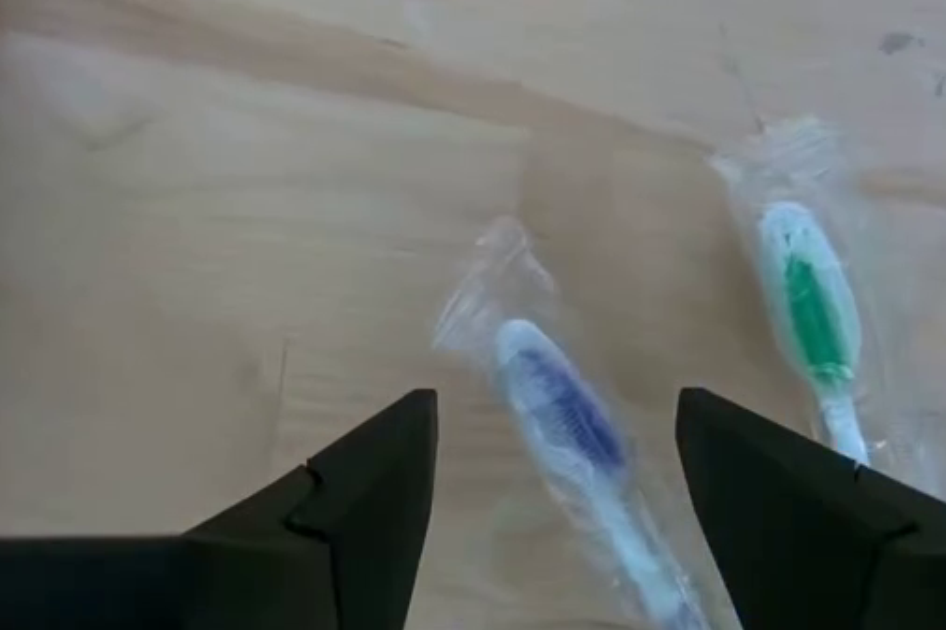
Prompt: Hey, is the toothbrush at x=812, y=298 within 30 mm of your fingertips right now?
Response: No

